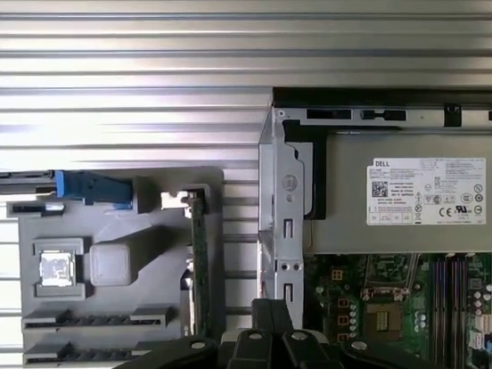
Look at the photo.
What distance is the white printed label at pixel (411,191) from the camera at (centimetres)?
22.3
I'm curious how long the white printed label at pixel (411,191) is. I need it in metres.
0.077
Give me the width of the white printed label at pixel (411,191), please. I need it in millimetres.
41
